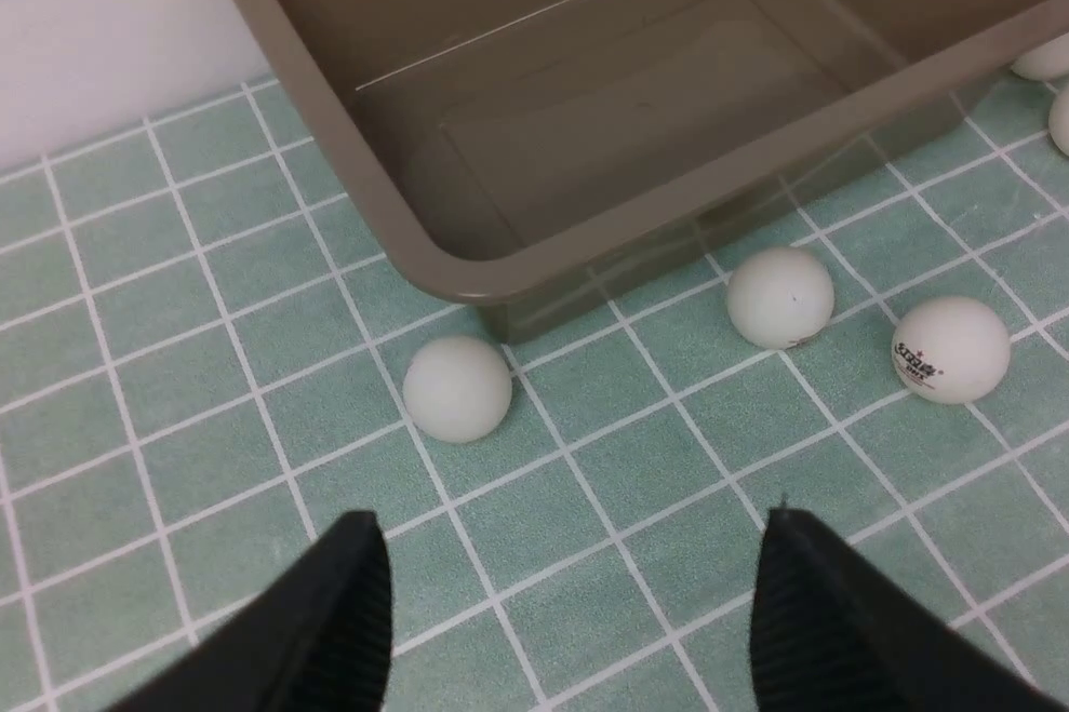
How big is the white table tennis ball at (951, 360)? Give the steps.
True span ≈ 3.9 cm
Edges: (951, 296), (951, 403)
Span in the image = 403 - 296 = 107 px
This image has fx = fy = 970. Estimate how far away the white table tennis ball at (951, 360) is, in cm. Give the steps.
Distance = focal length × true span / span in the image = 970 × 3.9 / 107 = 35.4 cm
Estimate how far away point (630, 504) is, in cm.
35.1
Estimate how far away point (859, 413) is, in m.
0.37
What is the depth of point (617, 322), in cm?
39.4
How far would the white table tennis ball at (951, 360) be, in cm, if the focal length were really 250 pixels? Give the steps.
Distance = focal length × true span / span in the image = 250 × 3.9 / 107 = 9.1 cm
